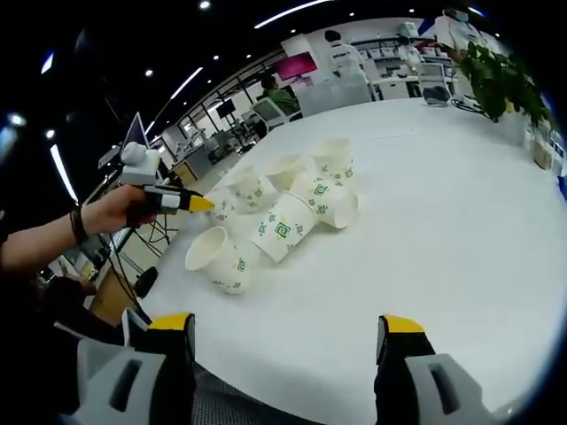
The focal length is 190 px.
<question>Looking at this photo, what's the depth of pixel (389, 195)?
[a] 0.26 meters
[b] 0.56 meters</question>
<answer>[a] 0.26 meters</answer>
<question>Which of pixel (256, 265) and pixel (281, 230) is the camera farther from?
[a] pixel (256, 265)
[b] pixel (281, 230)</question>
<answer>[a] pixel (256, 265)</answer>
<question>Estimate the distance from the camera to pixel (212, 87).
[a] 14.08 meters
[b] 5.94 meters
[c] 3.86 meters
[d] 9.14 meters</question>
<answer>[c] 3.86 meters</answer>
<question>Given pixel (218, 133) and pixel (409, 211), return the one farther from the camera.
[a] pixel (409, 211)
[b] pixel (218, 133)</question>
<answer>[b] pixel (218, 133)</answer>
<question>Give me the range from the camera to pixel (318, 257).
[a] 0.24 meters
[b] 0.35 meters</question>
<answer>[a] 0.24 meters</answer>
